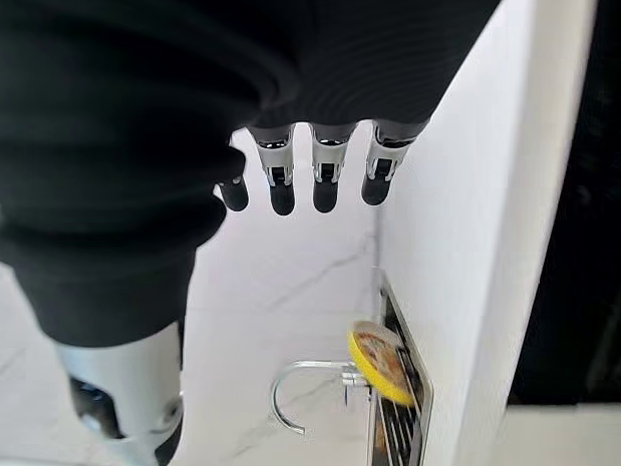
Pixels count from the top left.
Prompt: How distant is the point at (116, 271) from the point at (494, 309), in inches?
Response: about 12.5 inches

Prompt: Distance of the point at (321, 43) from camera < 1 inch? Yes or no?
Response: no

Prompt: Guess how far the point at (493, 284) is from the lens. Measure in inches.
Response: about 11.2 inches

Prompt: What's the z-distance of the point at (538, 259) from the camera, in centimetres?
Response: about 26.8 centimetres

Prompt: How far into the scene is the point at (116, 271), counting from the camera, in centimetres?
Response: about 5.3 centimetres

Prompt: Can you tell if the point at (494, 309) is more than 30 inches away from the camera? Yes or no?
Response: no

